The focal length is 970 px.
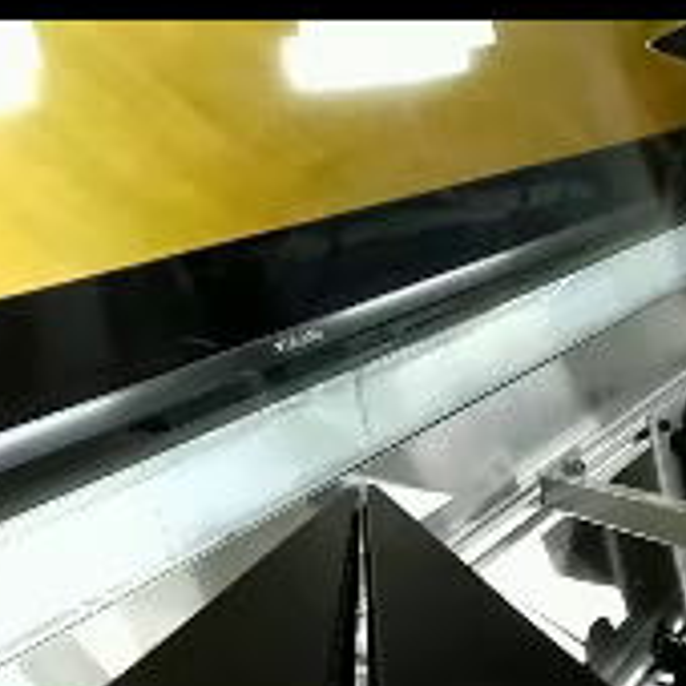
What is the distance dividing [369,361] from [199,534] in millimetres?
117

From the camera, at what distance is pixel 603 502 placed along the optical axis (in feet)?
1.469

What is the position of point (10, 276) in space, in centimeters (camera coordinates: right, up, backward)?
(-10.5, 2.1, -30.8)

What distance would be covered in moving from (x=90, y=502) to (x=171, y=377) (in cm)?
5.6

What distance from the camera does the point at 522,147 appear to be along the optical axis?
535 millimetres

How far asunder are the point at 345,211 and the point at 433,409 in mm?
101

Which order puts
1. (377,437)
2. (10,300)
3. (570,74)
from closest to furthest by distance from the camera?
1. (10,300)
2. (377,437)
3. (570,74)

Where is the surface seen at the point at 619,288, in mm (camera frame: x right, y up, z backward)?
(168, 33, -588)

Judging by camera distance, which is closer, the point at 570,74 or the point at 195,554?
the point at 195,554

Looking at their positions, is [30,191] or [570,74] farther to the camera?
[570,74]

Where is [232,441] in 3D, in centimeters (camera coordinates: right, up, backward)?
(-4.2, -3.7, -36.4)

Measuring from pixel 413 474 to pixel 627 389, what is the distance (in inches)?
8.21

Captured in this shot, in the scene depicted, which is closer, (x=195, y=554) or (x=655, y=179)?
(x=195, y=554)

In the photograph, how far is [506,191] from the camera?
52.9cm

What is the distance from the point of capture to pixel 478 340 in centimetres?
48.0

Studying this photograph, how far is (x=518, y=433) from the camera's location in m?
0.504

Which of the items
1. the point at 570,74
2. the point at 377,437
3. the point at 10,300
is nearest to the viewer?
the point at 10,300

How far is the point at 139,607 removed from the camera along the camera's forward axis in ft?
1.077

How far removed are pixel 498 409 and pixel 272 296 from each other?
156 millimetres

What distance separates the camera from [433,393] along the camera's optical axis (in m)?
0.451

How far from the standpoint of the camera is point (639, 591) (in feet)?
1.866

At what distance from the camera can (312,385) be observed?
0.399 m

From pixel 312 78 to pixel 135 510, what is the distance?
197mm
